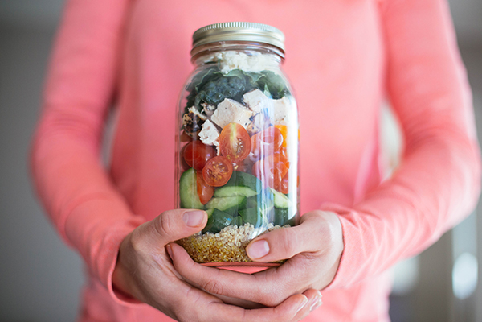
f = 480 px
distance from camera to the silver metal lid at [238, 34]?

0.363 m

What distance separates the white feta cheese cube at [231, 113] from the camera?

0.344 m

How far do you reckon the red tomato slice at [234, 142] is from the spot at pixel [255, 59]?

0.070 m

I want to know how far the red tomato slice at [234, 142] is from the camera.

0.346 m

